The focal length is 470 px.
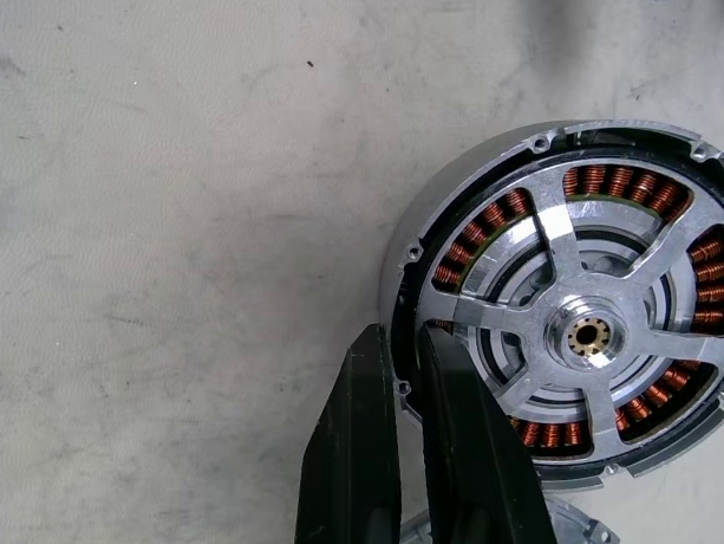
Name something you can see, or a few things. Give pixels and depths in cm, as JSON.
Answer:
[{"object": "spoked rotor", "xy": [586, 334], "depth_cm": 9.7}, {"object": "motor housing", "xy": [639, 195], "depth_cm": 9.6}]

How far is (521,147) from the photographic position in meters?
0.095

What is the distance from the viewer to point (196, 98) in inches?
4.30

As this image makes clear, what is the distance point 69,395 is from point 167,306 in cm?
3.2

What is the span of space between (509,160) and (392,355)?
4.8 centimetres

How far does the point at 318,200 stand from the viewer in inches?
4.85

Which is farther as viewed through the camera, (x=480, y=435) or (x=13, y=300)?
(x=13, y=300)

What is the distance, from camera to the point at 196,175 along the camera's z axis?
112 mm

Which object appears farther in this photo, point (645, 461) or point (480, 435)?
point (645, 461)

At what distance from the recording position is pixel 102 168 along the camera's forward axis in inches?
4.14

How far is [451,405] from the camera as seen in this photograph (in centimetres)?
7.2

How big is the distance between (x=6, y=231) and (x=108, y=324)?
30 mm

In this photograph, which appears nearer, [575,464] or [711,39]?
[575,464]

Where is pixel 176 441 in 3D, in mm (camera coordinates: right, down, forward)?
(-50, 45, 124)

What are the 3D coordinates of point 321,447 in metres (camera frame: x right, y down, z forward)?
(-0.006, 0.026, 0.069)

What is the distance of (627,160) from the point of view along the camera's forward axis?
0.305 ft

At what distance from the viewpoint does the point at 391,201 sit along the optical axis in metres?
0.130
